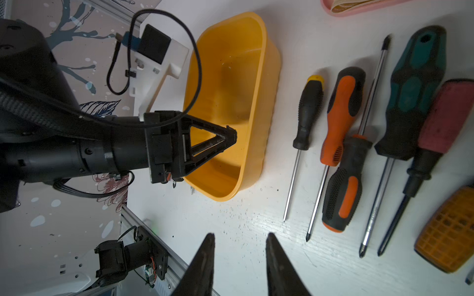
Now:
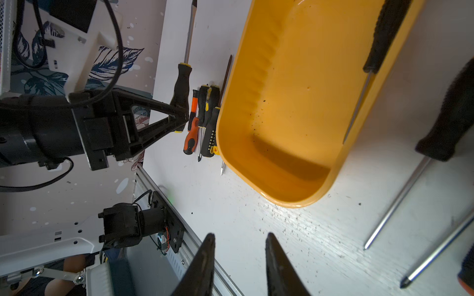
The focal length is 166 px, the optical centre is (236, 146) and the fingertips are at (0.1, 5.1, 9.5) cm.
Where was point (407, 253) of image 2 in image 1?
[306, 216]
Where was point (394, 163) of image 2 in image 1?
[287, 157]
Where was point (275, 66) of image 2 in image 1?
[217, 104]
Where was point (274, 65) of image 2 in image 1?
[216, 103]
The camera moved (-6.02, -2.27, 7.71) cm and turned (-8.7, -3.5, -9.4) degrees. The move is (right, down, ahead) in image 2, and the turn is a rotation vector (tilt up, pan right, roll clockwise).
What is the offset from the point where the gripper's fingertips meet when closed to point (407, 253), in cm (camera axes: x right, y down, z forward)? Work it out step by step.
Match in image 1: (306, 216)
Lens distortion: small
With the camera's turn undone = (306, 216) rotated by (8.7, 3.5, 9.4) degrees = (304, 200)
Parallax in x = 304 - 407 = -103 px
Pixels from centre = 304 - 236 = 68 px
Depth = (focal length * move right - pixels from centre * move ahead) / parallax = (166 * (-6.02) - 68 * 7.71) / (-103) = (-999.32 - 524.28) / (-103) = -1523.6 / (-103) = 14.8 cm
Right of the camera ≈ 15.2 cm
Down from the camera ≈ 8.9 cm
Offset = (right, down, depth) - fingertips = (15.2, 8.9, 14.8) - (0.1, 5.1, 9.5) = (15.1, 3.8, 5.3) cm
Would the fingertips close on that exact spot? no
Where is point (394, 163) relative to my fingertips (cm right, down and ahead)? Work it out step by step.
Match in image 1: (287, 157)
Lens distortion: small
With the camera's turn undone = (287, 157) rotated by (8.7, 3.5, 9.4) degrees = (298, 141)
Parallax in x = 298 - 394 = -96 px
Pixels from centre = 298 - 236 = 62 px
Depth = (focal length * move right - pixels from centre * move ahead) / parallax = (166 * (-6.02) - 62 * 7.71) / (-96) = (-999.32 - 478.02) / (-96) = -1477.34 / (-96) = 15.4 cm
Right of the camera ≈ 14.7 cm
Down from the camera ≈ 1.4 cm
Offset = (right, down, depth) - fingertips = (14.7, 1.4, 15.4) - (0.1, 5.1, 9.5) = (14.6, -3.7, 5.9) cm
Would the fingertips close on that exact spot? no
